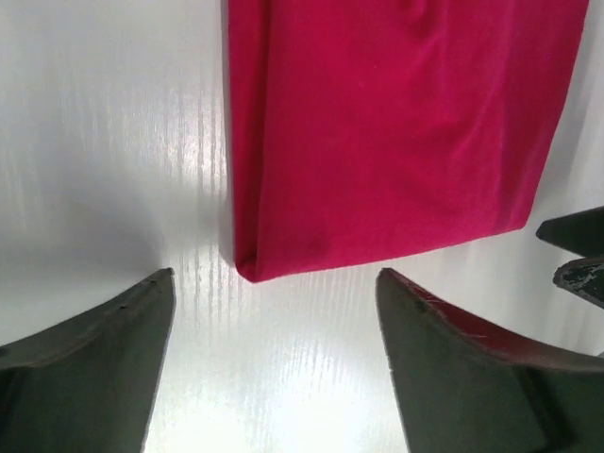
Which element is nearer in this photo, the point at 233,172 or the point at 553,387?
the point at 553,387

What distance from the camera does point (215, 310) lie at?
0.17 m

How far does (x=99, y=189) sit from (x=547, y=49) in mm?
256

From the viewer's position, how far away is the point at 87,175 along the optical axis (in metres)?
0.13

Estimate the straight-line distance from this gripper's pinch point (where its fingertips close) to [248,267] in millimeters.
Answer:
23

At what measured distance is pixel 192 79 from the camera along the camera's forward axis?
0.14m

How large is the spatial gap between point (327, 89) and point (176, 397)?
145 millimetres

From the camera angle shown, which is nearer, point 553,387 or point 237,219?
point 553,387

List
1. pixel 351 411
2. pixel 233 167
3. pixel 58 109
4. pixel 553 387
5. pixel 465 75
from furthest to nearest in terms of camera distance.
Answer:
pixel 351 411, pixel 465 75, pixel 233 167, pixel 58 109, pixel 553 387

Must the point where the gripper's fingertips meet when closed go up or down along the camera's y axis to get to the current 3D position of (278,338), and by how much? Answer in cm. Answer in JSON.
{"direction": "down", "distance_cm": 3.5}

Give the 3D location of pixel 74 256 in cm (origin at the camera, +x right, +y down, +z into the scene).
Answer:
(-7.7, 1.0, 13.2)

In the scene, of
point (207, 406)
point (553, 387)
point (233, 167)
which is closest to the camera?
point (553, 387)

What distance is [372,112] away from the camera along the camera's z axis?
0.18 meters

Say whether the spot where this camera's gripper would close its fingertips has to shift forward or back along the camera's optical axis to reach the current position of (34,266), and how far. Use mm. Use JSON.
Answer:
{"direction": "back", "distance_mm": 23}

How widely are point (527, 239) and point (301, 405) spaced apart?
21.1cm

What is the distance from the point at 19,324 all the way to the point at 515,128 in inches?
10.29

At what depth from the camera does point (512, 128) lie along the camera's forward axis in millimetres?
240

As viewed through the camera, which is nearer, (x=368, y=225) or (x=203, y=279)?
(x=203, y=279)

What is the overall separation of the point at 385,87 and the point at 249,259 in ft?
0.31

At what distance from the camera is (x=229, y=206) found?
161 mm

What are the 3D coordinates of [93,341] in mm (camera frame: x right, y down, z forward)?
(-43, 24, 82)

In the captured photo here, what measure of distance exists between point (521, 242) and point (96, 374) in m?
0.30

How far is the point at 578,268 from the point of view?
0.22m

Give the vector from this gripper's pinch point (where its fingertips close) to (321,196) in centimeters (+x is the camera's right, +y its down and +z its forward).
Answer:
(1.8, -3.2, 2.6)

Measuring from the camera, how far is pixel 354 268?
21.3 cm

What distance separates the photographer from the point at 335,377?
9.03 inches

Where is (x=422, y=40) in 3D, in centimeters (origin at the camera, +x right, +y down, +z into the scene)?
(5.3, -8.3, 18.3)
